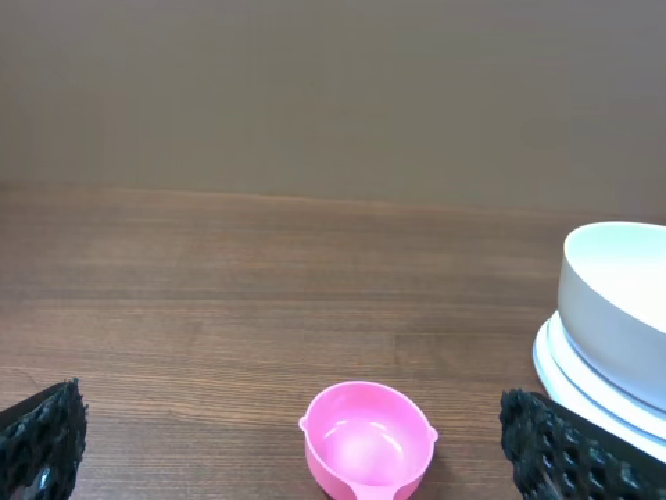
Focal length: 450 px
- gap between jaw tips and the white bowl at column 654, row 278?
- 38.4cm.
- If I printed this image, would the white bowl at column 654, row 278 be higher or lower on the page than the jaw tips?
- Higher.
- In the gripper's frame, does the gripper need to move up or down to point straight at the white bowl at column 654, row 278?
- Down.
